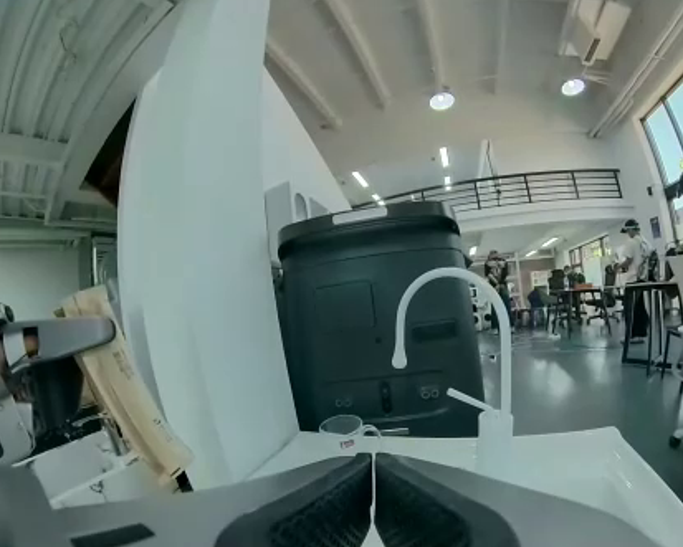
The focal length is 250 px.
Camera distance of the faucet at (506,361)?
Maybe 29.4 cm.
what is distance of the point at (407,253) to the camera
It's 61.7 cm away.
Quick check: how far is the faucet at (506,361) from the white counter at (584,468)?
Roughly 24.8 cm.
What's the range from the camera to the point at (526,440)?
31.3 cm.
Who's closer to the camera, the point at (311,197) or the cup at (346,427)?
The cup at (346,427) sits closer.
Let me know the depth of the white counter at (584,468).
The depth is 20.5 cm.
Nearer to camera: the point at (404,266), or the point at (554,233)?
It's the point at (404,266).
